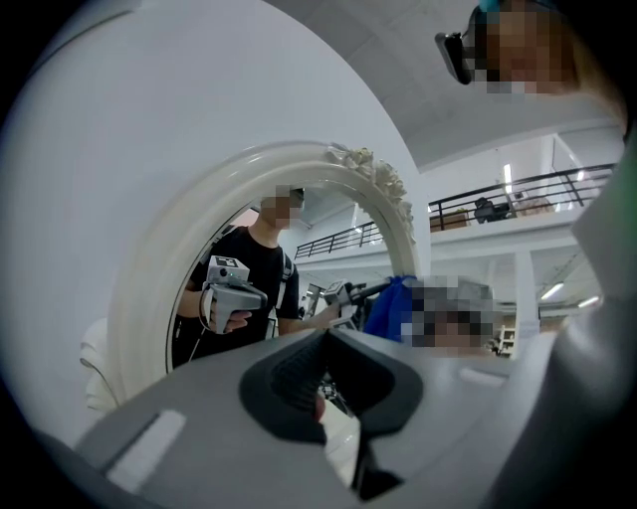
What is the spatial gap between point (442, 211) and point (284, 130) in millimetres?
3473

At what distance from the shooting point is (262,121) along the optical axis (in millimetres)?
155

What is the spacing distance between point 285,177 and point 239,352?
17.5cm

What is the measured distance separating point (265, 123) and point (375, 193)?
0.23 m

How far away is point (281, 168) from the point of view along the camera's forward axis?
0.503ft

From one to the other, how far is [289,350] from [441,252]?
9.338ft

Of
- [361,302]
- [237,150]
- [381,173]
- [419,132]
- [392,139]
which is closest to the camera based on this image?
[237,150]

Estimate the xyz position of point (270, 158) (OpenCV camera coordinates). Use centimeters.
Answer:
(-5.9, -10.8, 14.4)

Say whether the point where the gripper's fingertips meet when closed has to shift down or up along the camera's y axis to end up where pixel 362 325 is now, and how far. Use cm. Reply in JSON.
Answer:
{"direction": "down", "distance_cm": 10.6}

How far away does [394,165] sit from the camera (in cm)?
45.0

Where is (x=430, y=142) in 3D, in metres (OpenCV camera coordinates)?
(2.525, -2.670, 2.571)

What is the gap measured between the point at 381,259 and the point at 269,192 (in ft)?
10.49

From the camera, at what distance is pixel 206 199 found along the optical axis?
10.6 cm

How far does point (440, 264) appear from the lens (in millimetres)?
2368

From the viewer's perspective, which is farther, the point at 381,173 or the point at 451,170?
the point at 451,170

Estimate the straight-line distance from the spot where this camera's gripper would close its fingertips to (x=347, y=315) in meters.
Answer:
0.24

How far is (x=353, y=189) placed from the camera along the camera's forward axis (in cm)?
27.1

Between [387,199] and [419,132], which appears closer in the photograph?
[387,199]

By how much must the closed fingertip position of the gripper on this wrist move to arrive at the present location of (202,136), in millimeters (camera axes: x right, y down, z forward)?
(-137, -181, -2)

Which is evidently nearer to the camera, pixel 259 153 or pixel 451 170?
pixel 259 153

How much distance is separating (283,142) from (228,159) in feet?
0.25

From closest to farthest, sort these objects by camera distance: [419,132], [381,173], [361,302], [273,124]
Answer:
[273,124], [381,173], [361,302], [419,132]

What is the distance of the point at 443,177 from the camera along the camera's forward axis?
2.96 metres

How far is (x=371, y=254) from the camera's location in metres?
3.28

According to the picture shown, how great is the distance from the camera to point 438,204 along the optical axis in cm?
259.4

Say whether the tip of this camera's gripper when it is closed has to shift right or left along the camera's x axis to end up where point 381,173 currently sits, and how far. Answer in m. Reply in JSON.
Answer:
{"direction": "right", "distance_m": 0.108}

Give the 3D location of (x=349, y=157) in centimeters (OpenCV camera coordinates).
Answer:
(4.4, -16.3, 22.1)
